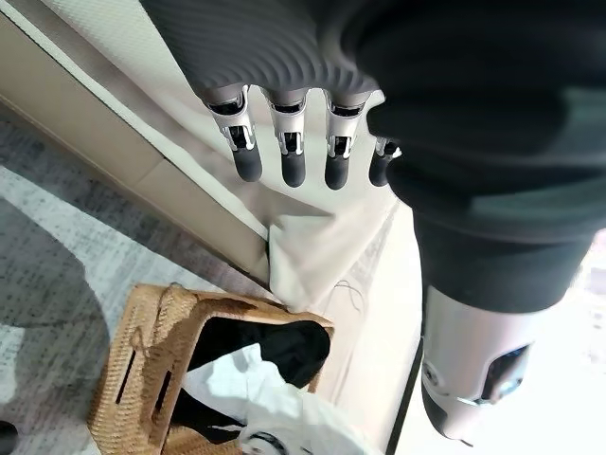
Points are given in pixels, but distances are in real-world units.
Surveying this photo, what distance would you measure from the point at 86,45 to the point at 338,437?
0.480 m

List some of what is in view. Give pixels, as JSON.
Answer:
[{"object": "white garment", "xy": [275, 403]}, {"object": "basket", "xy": [142, 360]}]

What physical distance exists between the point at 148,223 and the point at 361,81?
54.6 centimetres

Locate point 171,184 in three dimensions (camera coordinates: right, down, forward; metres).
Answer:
(-0.160, -0.070, 0.344)

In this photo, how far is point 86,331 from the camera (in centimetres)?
48.9

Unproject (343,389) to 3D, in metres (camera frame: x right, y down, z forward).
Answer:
(0.139, 0.602, 1.230)

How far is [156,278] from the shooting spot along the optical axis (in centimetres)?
56.1

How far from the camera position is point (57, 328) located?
1.504ft

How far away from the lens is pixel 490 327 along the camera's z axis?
0.262 ft

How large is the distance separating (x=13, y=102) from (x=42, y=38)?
0.061 meters

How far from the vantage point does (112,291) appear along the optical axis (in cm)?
50.9

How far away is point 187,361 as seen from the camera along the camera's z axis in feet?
1.252

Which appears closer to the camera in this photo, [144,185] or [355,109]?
[355,109]

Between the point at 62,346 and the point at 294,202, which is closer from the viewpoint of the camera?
the point at 294,202

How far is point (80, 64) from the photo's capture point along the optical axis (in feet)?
0.825

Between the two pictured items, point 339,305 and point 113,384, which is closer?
point 113,384

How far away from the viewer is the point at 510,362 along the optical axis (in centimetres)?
8.6
